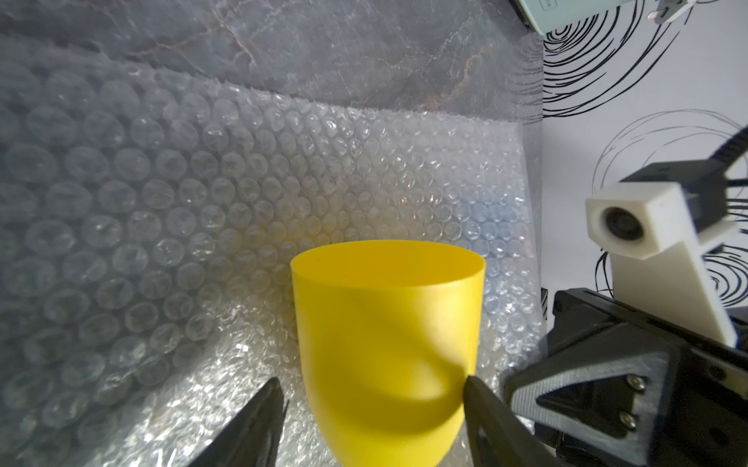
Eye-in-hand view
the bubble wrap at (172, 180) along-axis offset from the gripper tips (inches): 1.1
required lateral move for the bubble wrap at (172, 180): left
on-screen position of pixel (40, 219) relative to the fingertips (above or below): above
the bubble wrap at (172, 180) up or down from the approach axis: up
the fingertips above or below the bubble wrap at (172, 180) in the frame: below
